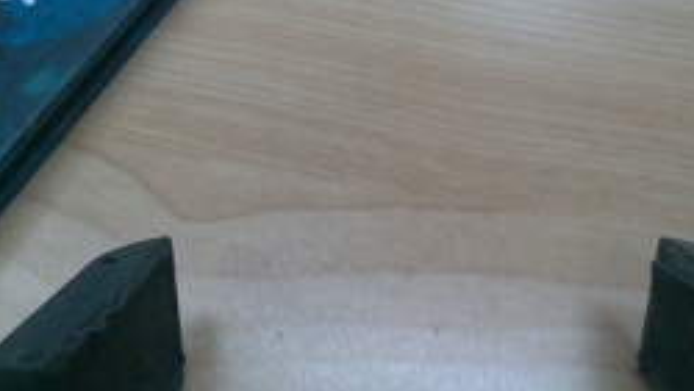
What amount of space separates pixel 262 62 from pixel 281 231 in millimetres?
45

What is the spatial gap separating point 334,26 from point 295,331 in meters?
0.076

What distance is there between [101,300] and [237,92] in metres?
0.073

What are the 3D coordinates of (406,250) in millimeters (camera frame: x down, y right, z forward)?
(10, 11, 112)

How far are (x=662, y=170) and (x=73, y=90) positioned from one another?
122 millimetres

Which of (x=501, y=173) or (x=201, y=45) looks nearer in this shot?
(x=501, y=173)

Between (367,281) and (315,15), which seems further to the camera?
(315,15)

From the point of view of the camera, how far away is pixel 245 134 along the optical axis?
128 mm

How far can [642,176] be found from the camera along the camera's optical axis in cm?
12.0

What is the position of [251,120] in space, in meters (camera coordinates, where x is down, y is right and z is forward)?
(-0.016, -0.020, 0.130)

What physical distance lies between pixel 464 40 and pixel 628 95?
3.8 centimetres

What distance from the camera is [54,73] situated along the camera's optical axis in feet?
0.419

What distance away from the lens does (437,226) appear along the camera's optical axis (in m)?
0.115

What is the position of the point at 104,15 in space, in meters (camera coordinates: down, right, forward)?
(-0.040, -0.054, 0.137)

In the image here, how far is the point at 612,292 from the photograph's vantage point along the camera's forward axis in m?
0.107

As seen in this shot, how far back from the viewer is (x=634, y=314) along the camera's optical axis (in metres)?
0.104

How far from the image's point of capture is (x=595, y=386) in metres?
0.097

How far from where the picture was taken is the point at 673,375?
80 mm

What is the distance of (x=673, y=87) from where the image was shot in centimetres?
13.3

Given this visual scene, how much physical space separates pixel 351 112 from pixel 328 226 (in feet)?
0.094

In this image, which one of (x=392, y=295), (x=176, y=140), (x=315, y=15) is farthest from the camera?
(x=315, y=15)

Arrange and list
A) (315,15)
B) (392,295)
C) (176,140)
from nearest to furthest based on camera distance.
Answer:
1. (392,295)
2. (176,140)
3. (315,15)
